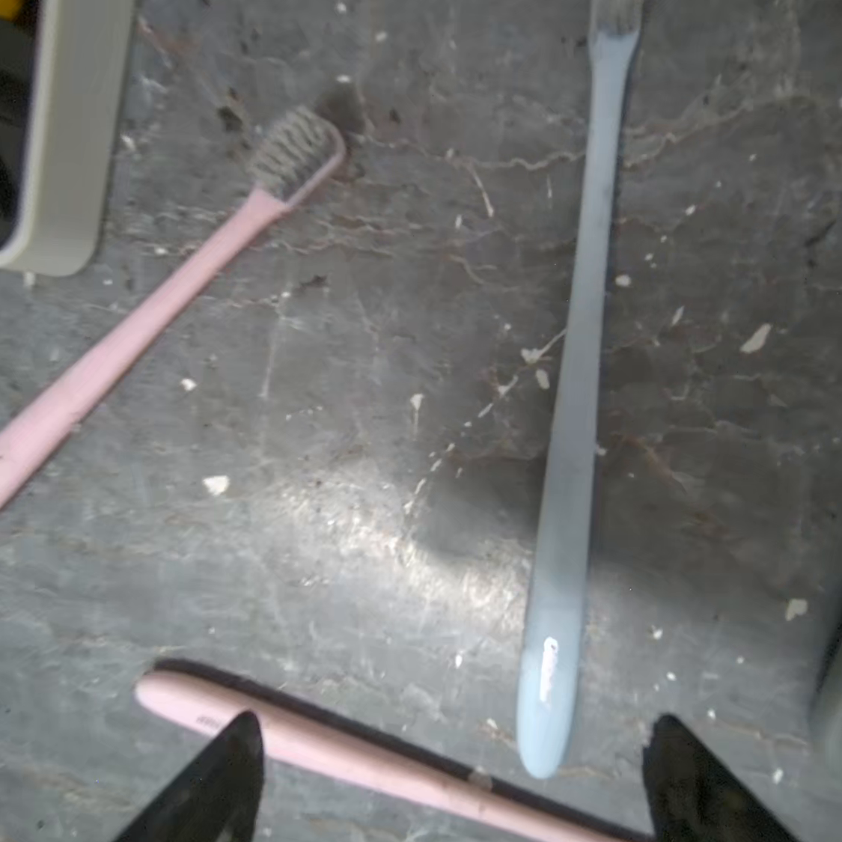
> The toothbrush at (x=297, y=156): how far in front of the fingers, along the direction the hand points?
Still 0.068 metres.
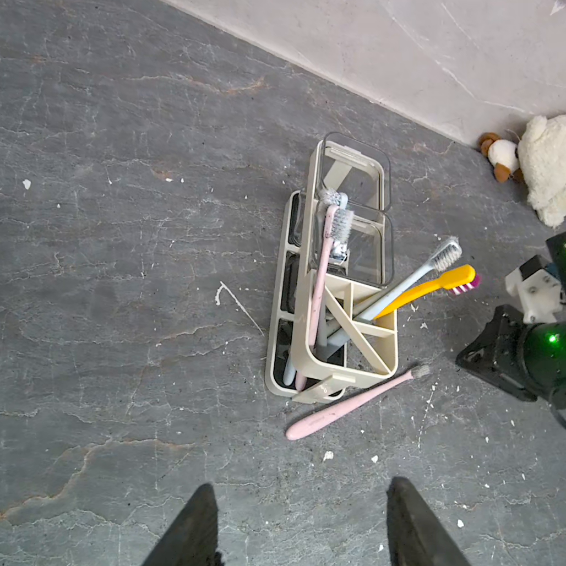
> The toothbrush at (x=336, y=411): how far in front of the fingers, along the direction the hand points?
Still 0.226 metres.
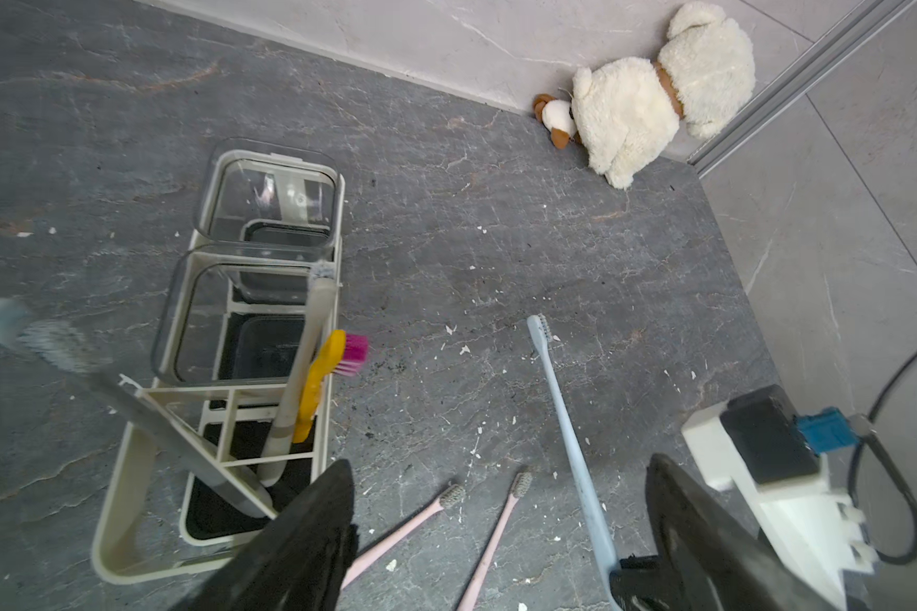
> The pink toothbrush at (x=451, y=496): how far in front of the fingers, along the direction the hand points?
Still 0.122 metres.
